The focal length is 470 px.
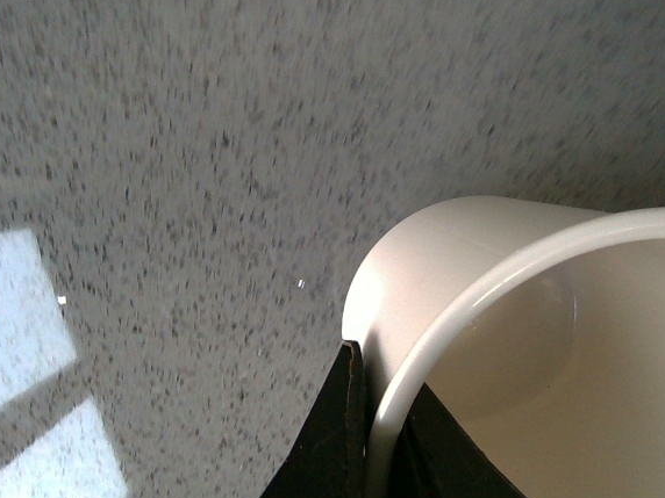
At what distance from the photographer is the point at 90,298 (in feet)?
0.61

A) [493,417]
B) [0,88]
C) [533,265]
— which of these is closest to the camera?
[533,265]

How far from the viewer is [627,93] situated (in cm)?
19.1

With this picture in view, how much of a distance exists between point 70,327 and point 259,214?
92 millimetres

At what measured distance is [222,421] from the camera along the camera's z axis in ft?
0.64

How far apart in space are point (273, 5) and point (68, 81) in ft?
0.28

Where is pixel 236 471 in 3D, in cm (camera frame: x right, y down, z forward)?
(-4.2, 9.7, 19.7)

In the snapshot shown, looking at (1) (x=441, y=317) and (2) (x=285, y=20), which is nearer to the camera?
(1) (x=441, y=317)

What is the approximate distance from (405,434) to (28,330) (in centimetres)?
18.0

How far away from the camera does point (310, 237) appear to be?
0.19m

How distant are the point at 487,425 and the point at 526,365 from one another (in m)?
0.03

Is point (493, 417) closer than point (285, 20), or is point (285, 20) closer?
point (493, 417)

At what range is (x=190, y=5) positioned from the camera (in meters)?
0.18

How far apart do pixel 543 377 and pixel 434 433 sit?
108 mm

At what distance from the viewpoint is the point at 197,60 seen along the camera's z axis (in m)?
0.18

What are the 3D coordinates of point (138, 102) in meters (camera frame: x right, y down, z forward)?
(-0.076, -0.058, 0.181)

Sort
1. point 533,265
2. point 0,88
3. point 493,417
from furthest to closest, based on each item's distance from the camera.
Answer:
point 0,88, point 493,417, point 533,265

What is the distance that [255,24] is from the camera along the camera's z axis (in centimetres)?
18.1

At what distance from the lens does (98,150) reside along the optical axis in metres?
0.18

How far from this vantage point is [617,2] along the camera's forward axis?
0.19m

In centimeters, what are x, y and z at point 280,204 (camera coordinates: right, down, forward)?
(-2.1, -1.8, 18.7)

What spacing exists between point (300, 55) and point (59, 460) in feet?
0.65

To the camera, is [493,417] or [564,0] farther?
[564,0]
